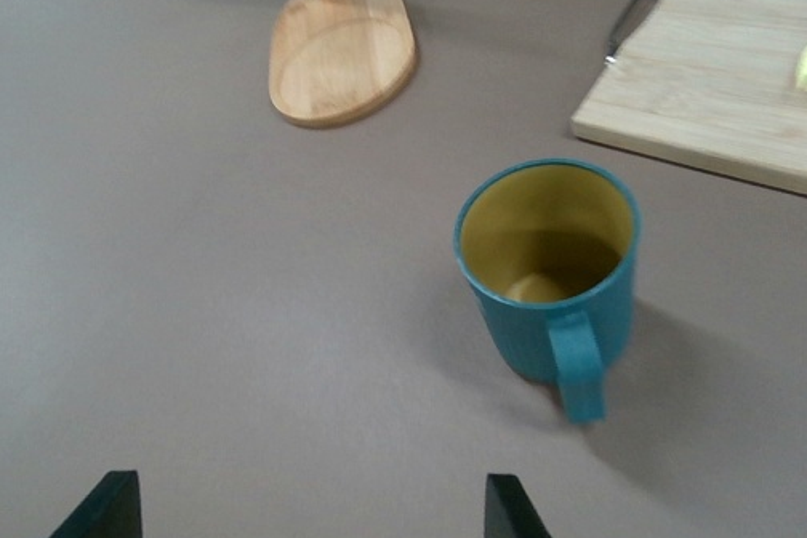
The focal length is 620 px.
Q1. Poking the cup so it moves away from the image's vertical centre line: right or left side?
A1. Left.

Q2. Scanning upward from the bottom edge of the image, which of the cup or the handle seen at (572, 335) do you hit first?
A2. The handle.

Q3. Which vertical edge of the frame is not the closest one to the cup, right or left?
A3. Left.

